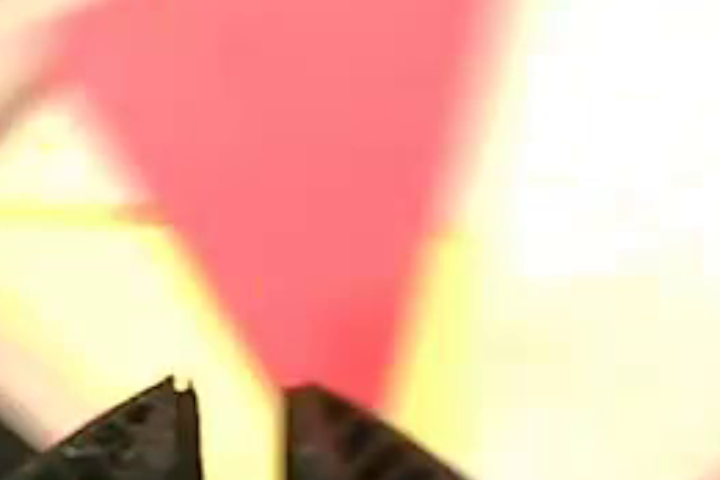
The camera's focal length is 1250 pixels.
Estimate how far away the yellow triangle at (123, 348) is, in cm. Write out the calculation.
True span: about 2.4 cm
Opposite edges: (71, 399), (197, 279)
Apparent span = sqrt((197 - 71)^2 + (399 - 279)^2) = 174 px
Depth = focal length * true span / apparent span = 1250 * 2.4 / 174 = 17.2 cm
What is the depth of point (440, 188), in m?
0.16
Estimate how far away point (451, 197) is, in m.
0.16
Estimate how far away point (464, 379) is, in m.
0.17
